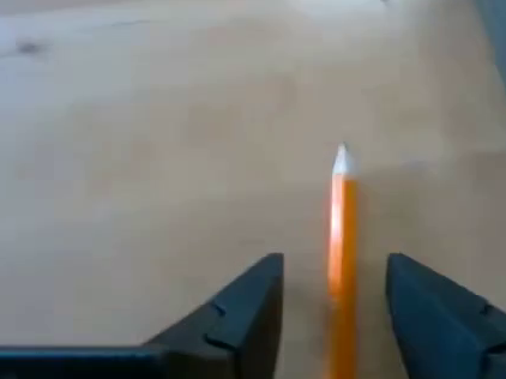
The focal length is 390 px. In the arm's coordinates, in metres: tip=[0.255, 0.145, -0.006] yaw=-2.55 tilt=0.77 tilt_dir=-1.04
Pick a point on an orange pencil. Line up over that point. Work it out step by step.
Orange pencil: at (341, 247)
Where the gripper would land: (340, 277)
Gap right in the image: about 0.000 m
Gap up in the image: about 0.009 m
Image right, in the arm's axes = (cos(yaw), sin(yaw)) = (cos(-2.55), sin(-2.55)) = (-0.830, -0.558)
Image up, in the arm's axes = (-sin(yaw), cos(yaw)) = (0.558, -0.830)
Move = gap right * image right + gap up * image up = 0.000 * (-0.830, -0.558) + 0.009 * (0.558, -0.830) = (0.005, -0.007) m
New position = tip + move = (0.255, 0.145) + (0.005, -0.007) = (0.260, 0.138) m
Length of the move = sqrt(0.005^2 + (-0.007)^2) = 0.009 m
Already lined up (within 0.02 m)? 0.009 < 0.02, so yes
